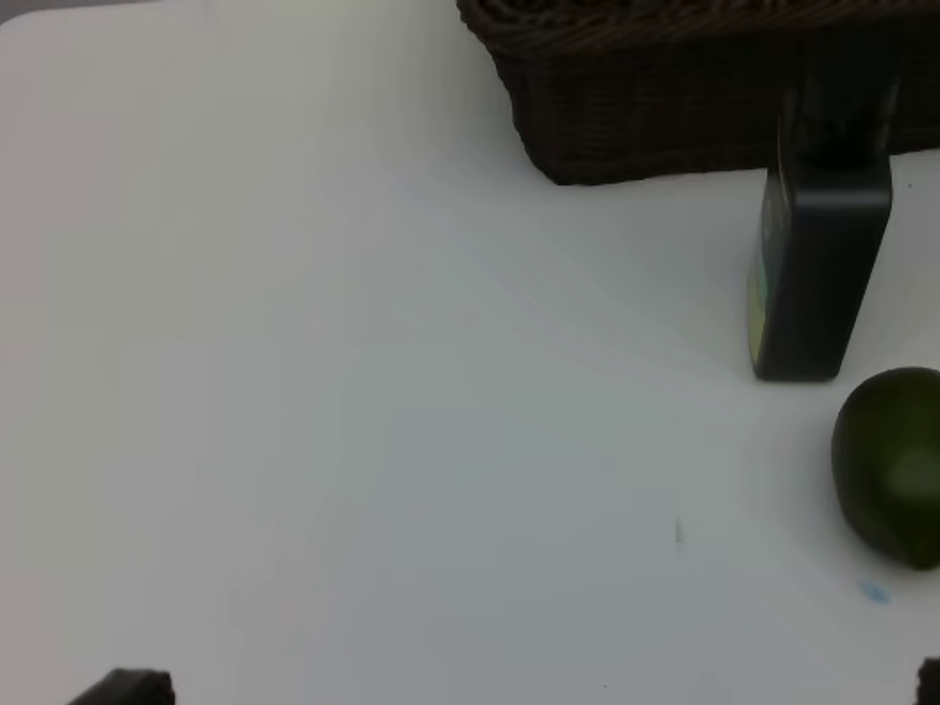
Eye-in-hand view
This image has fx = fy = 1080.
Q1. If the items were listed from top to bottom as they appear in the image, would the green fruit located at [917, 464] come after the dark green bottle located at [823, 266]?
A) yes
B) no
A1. A

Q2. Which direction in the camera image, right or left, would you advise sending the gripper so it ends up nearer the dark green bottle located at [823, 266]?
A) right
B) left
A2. A

